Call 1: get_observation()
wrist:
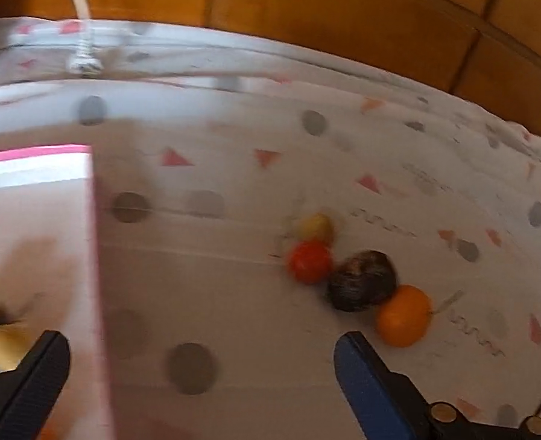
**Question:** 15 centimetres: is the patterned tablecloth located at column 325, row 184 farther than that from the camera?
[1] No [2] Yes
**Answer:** 2

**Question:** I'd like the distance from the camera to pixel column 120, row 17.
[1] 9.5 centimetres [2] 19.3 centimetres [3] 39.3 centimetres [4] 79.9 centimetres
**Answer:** 3

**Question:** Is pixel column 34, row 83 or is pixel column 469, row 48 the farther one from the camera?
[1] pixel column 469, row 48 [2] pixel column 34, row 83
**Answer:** 1

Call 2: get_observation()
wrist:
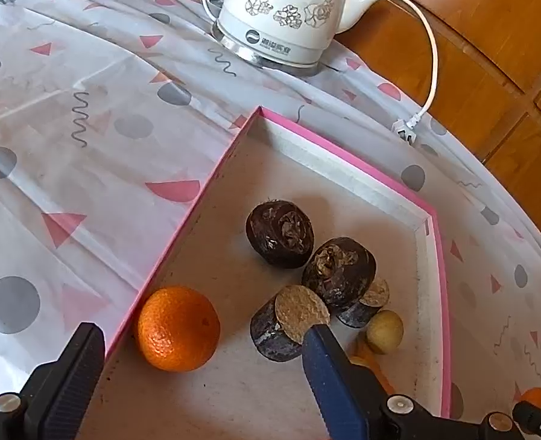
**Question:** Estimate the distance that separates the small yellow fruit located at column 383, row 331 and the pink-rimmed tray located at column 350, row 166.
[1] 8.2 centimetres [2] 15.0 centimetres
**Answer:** 2

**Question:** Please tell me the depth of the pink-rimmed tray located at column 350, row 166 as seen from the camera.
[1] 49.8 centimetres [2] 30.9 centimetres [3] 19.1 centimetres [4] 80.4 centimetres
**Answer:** 2

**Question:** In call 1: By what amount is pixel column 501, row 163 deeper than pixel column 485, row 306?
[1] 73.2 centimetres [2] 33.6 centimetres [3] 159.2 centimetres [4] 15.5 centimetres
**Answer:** 4

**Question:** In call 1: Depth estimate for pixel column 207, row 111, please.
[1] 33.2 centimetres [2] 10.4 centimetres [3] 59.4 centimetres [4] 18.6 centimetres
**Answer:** 1

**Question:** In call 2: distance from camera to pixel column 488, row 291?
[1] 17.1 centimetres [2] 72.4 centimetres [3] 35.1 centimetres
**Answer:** 3

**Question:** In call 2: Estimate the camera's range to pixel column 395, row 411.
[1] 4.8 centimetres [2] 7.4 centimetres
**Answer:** 2

